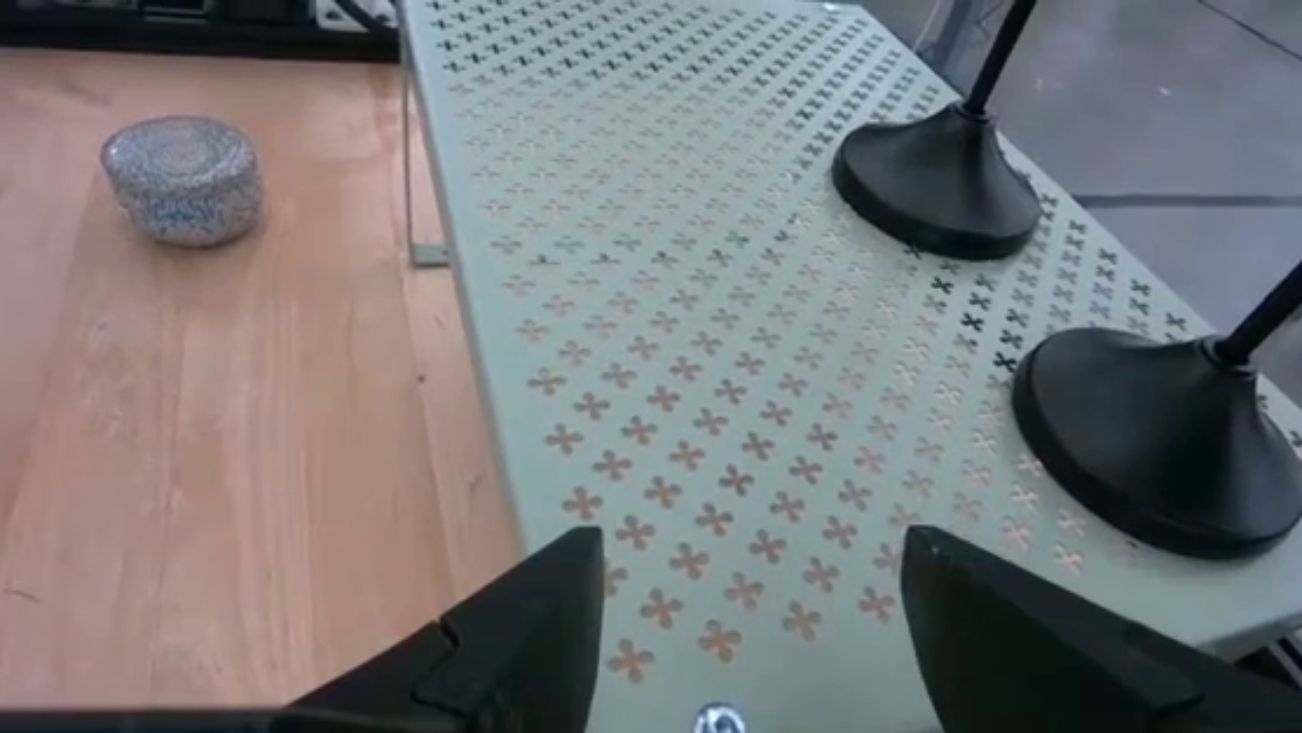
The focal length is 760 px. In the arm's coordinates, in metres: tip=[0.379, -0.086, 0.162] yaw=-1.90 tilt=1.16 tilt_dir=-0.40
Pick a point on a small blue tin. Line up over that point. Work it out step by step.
Small blue tin: at (181, 160)
Spot straight below the gripper: (715, 643)
Offset right in the image ~ -0.226 m
Offset up in the image ~ 0.265 m
Image right, in the arm's axes = (cos(yaw), sin(yaw)) = (cos(-1.90), sin(-1.90)) = (-0.323, -0.946)
Image up, in the arm's axes = (-sin(yaw), cos(yaw)) = (0.946, -0.323)
Move = offset right * image right + offset up * image up = -0.226 * (-0.323, -0.946) + 0.265 * (0.946, -0.323) = (0.324, 0.128) m
New position = tip + move = (0.379, -0.086) + (0.324, 0.128) = (0.703, 0.042) m
Distance to move = sqrt(0.324**2 + 0.128**2) = 0.348 m
Lined up before moving (within 0.02 m)? 0.348 >= 0.02, so no
